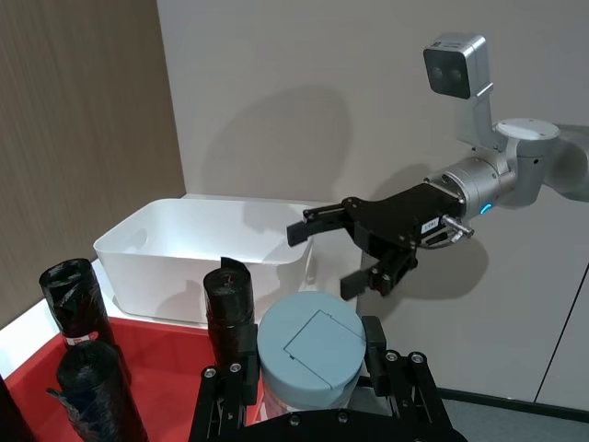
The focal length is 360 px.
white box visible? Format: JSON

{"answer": true}

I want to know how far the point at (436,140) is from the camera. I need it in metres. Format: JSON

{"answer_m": 0.840}

